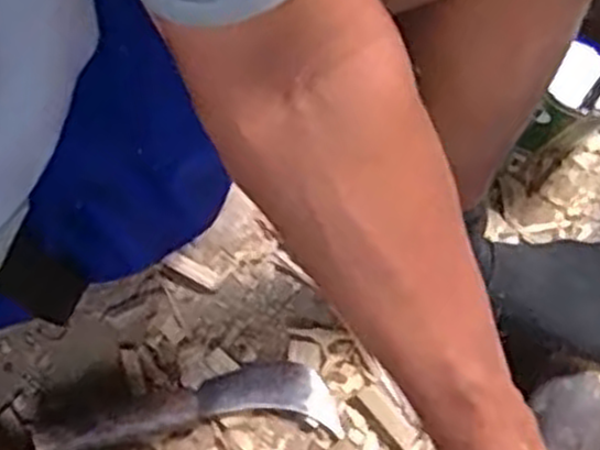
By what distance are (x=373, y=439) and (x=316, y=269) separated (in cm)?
34.4

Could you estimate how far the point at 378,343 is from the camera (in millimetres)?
393

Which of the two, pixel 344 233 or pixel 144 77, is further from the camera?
pixel 144 77

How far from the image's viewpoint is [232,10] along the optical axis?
0.29 meters

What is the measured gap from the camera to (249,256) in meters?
0.73

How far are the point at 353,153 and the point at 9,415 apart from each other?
1.523ft

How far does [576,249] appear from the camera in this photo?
0.66 metres

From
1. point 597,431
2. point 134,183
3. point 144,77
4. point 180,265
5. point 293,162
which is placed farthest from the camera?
point 180,265

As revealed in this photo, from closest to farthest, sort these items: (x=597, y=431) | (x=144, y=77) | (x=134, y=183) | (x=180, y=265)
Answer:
(x=144, y=77)
(x=134, y=183)
(x=597, y=431)
(x=180, y=265)

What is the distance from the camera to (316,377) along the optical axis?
69.5 centimetres

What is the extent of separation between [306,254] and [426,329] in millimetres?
63

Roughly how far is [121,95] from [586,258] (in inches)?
15.33

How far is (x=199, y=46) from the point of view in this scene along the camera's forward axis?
33.3 centimetres

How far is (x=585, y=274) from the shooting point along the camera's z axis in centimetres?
63.7

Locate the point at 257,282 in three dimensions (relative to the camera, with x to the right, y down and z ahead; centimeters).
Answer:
(-3.6, 4.9, 72.1)

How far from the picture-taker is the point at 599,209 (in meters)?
0.74

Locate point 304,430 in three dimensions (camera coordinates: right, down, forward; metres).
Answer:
(0.004, 0.167, 0.692)

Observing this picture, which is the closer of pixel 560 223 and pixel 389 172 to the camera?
pixel 389 172

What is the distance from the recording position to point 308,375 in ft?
2.27

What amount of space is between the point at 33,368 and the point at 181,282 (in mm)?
141

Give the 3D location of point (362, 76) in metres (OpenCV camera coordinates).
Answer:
(0.025, -0.058, 0.336)

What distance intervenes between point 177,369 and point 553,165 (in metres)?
0.36
